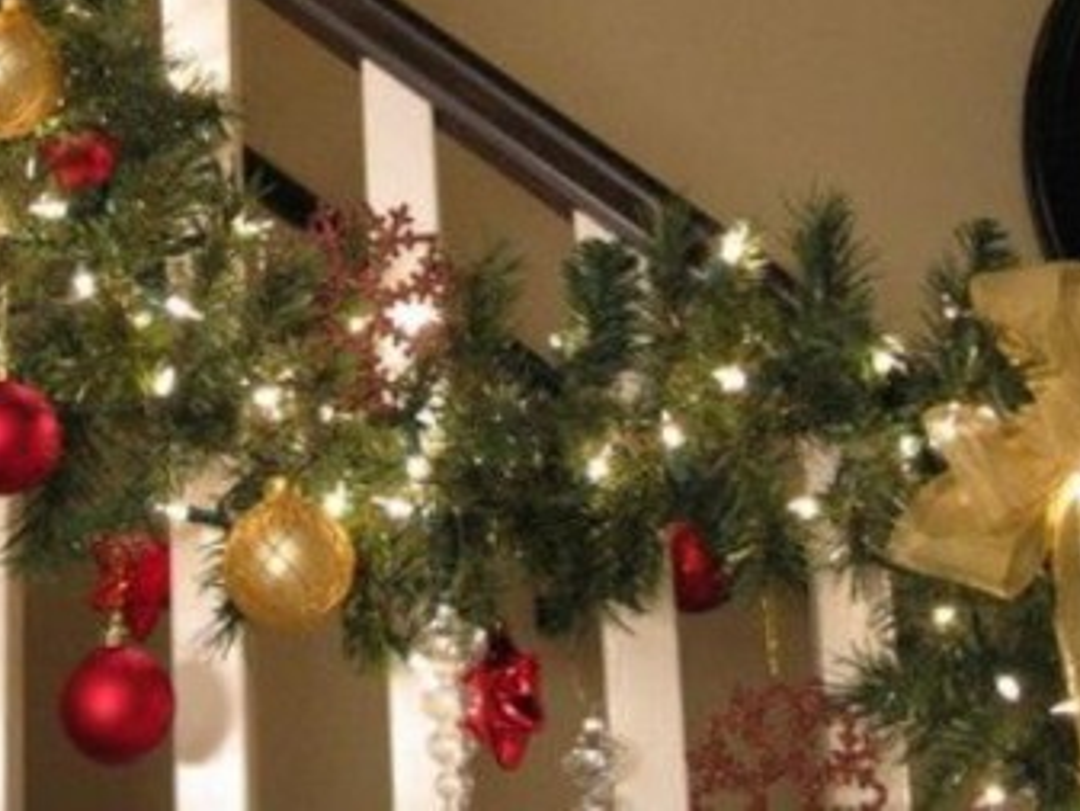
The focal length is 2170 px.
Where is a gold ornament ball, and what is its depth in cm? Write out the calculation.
Location: (286, 562)
Edges: (274, 485), (302, 629)
Size in the image = √((302 - 274)² + (629 - 485)²) = 147 px
Actual size ≈ 7.8 cm
Distance = focal length × actual size / size in the image = 2170 × 7.8 / 147 = 115.1 cm
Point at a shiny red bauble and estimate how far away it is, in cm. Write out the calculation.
Location: (116, 703)
Edges: (91, 758), (145, 652)
Size in the image = √((145 - 91)² + (758 - 652)²) = 119 px
Actual size ≈ 6.4 cm
Distance = focal length × actual size / size in the image = 2170 × 6.4 / 119 = 116.7 cm
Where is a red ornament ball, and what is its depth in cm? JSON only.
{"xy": [4, 437], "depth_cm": 114.1}
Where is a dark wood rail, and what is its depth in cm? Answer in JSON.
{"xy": [395, 43], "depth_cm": 130.7}
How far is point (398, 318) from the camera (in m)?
1.22
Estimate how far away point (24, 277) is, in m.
1.21
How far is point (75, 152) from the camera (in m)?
1.22
